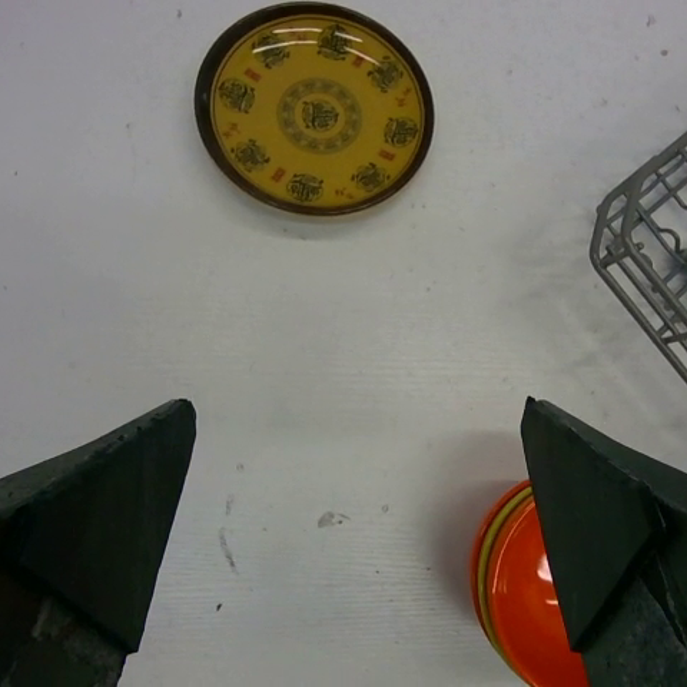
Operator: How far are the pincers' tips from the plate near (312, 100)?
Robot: 29.0 centimeters.
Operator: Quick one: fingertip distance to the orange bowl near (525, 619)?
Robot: 19.2 centimeters.
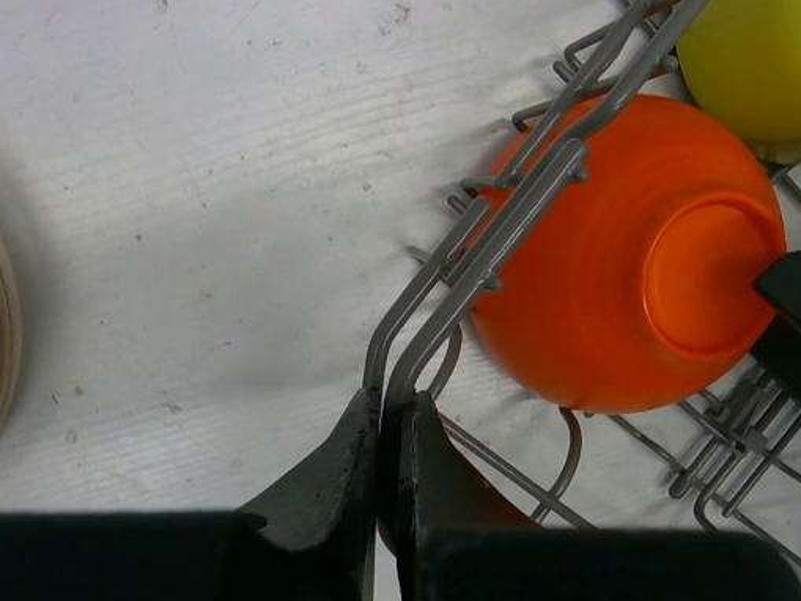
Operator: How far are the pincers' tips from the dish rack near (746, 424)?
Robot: 18.2 centimeters.
